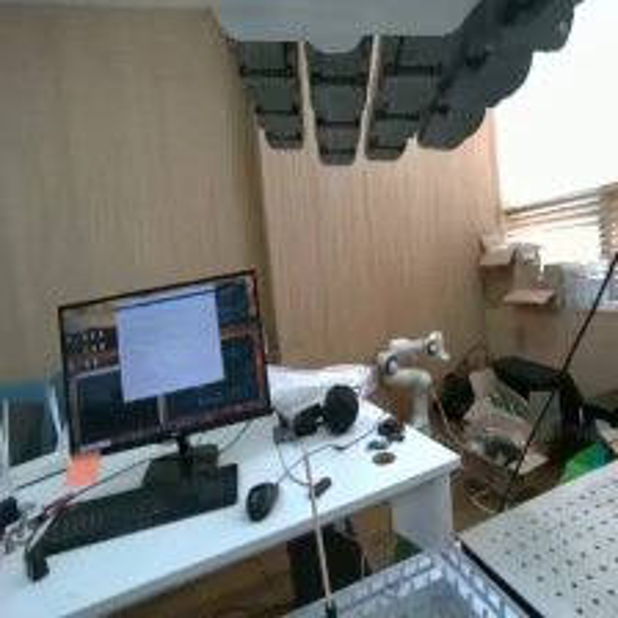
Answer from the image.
What's the camera depth reading for pixel (188, 246)? Give it in m. Tell me briefly.
Answer:
Looks like 2.71 meters.
Any idea how far pixel (423, 299) is from pixel (188, 246)? Give it in m. Tell me briefly.
Answer:
The distance is about 1.89 meters.
Estimate the real-world distance between pixel (536, 180) and pixel (572, 263). Give it in m. Tell me briefly.
Answer:
0.72 meters or so.
What's the camera depth reading for pixel (155, 558)? Give it in m. Tell me briefly.
Answer:
It's roughly 0.73 meters from the lens.
Please give distance of pixel (343, 307) from pixel (572, 131). Give it in m. Tell me briefly.
Answer:
2.02 meters
how about pixel (343, 307), is it farther than 1.5 meters from the camera
Answer:
yes
2 meters — is pixel (572, 263) closer than that to the camera?
Answer:
no
Looking at this photo, what's the depth of pixel (536, 180)? Give it in m. Tell me briefly.
Answer:
I'd say 3.17 meters.
